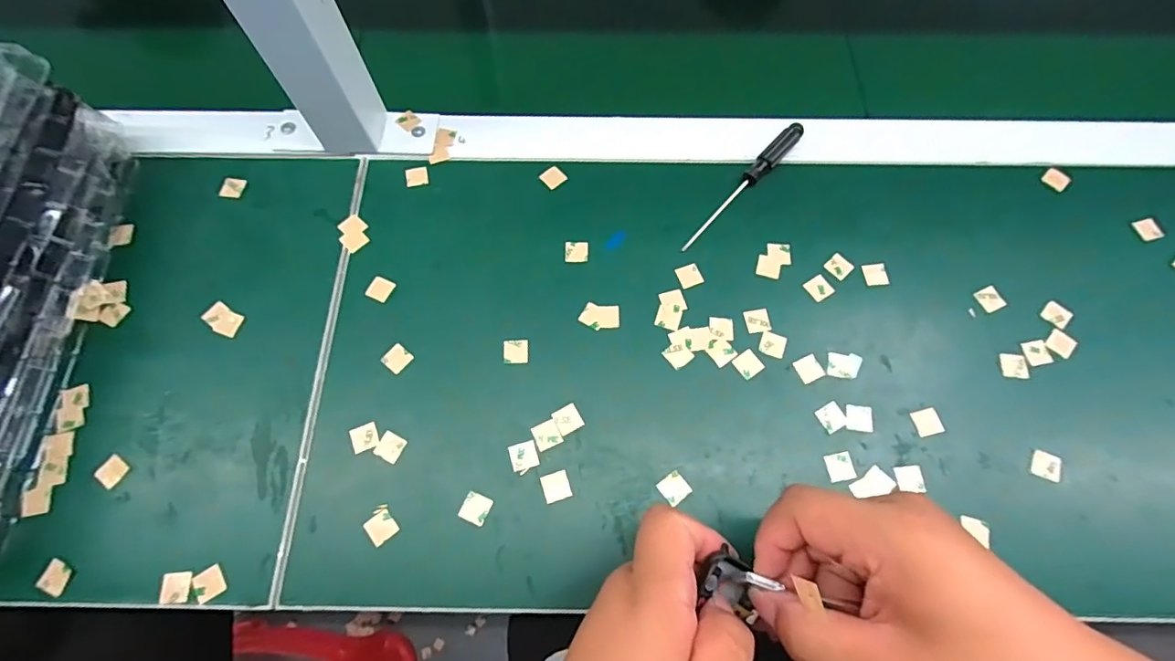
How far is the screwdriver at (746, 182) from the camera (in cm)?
36.8
